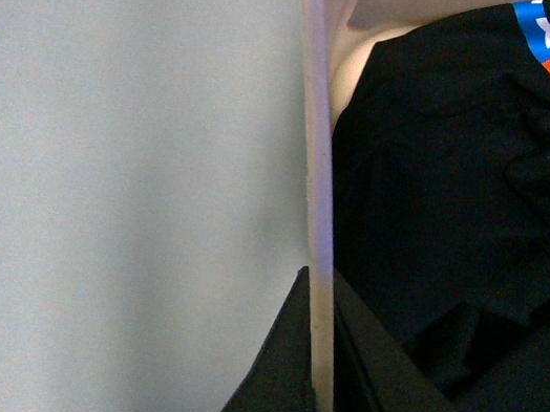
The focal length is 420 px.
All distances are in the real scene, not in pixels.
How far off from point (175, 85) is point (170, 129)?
0.037m

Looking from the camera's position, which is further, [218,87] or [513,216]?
[218,87]

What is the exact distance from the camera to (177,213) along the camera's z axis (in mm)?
355

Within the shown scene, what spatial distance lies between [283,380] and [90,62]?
1.197 feet

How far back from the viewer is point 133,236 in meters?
0.360

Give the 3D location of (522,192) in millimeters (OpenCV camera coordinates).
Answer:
(142, -8, 240)

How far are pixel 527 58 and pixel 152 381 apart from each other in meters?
0.368

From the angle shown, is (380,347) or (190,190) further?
(190,190)

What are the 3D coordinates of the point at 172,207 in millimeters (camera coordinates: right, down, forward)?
(-87, 1, 356)

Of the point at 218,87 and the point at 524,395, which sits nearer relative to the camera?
the point at 524,395

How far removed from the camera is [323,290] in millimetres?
83

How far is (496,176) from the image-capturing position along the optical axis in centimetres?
24.4

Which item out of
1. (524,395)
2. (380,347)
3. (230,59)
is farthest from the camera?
(230,59)

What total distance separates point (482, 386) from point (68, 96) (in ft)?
1.232

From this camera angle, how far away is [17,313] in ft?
1.222

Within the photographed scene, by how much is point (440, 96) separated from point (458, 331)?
137 millimetres

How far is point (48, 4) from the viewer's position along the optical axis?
0.358 m

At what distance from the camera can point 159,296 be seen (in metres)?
0.360

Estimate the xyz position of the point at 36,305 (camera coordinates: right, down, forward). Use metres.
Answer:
(-0.213, 0.089, 0.370)

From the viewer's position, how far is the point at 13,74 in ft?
1.191

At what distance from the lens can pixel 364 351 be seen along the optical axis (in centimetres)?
7.1

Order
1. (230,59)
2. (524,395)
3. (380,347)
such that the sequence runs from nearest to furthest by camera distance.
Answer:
(380,347), (524,395), (230,59)
